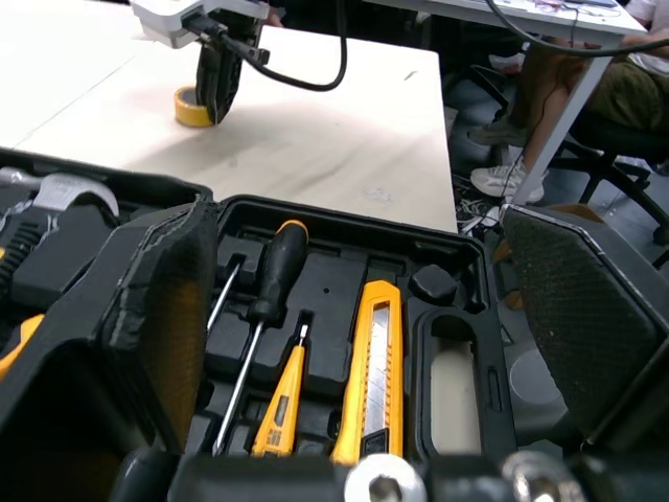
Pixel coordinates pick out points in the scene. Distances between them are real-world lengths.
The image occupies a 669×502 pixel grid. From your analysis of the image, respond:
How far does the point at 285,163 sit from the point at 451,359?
0.242 m

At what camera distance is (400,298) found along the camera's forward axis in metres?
0.257

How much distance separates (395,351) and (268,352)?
0.229 ft

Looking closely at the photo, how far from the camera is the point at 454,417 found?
0.236 metres

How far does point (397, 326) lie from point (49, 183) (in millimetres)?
259

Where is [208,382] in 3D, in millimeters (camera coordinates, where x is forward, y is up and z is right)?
(217, -70, -66)

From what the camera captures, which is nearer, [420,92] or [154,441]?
[154,441]

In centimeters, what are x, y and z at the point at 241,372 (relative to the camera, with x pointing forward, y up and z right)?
(21.2, -6.3, -4.7)

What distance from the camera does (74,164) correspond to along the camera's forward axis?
29.8 centimetres

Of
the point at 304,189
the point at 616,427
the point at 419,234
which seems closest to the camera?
the point at 616,427

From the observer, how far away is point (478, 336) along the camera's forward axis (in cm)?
22.9

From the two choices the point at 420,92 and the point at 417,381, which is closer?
the point at 417,381

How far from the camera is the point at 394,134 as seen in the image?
47.1cm

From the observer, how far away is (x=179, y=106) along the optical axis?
0.412m

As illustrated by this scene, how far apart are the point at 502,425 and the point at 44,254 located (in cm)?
27.0

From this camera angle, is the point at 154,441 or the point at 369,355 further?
the point at 369,355

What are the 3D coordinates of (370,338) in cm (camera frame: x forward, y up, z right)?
(23.2, -5.0, 2.1)

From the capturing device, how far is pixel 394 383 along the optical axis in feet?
0.702

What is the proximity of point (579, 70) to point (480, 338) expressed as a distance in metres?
1.194

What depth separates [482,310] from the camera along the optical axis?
24.8 centimetres

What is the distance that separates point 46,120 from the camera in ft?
1.367

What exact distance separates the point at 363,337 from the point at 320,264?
5.8 centimetres

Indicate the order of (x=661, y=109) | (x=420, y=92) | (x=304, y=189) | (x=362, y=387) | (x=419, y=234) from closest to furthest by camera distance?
(x=362, y=387), (x=419, y=234), (x=304, y=189), (x=420, y=92), (x=661, y=109)
